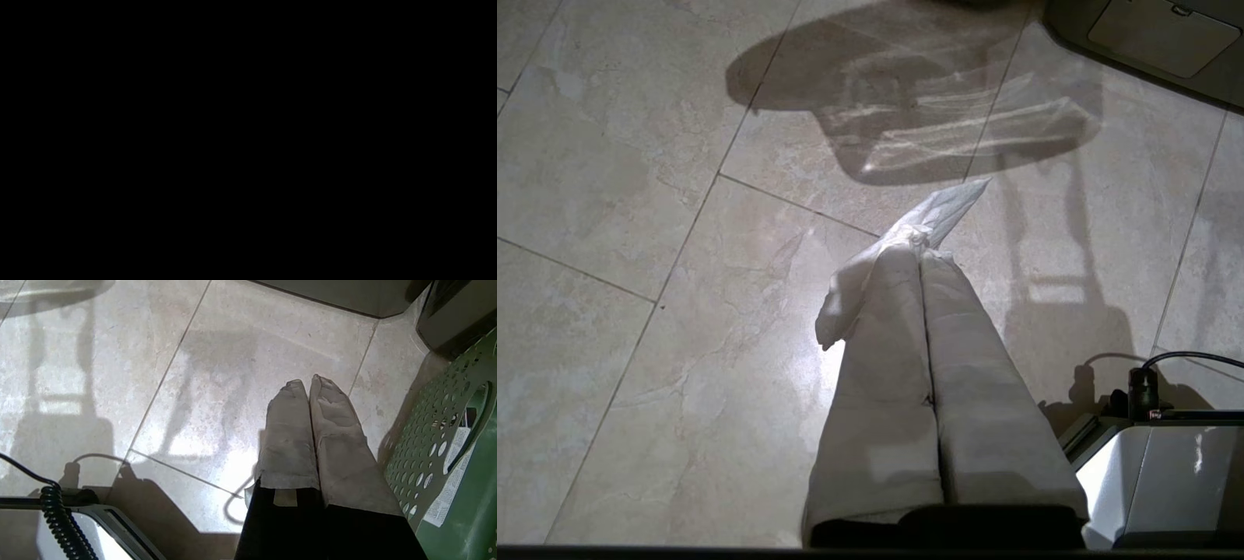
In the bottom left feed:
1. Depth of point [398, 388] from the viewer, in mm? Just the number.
692
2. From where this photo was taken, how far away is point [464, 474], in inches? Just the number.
26.2
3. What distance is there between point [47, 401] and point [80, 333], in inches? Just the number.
5.8
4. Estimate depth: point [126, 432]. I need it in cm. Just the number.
71.5
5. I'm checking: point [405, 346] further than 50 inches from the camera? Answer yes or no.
no
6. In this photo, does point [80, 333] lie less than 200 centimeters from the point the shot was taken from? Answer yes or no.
yes
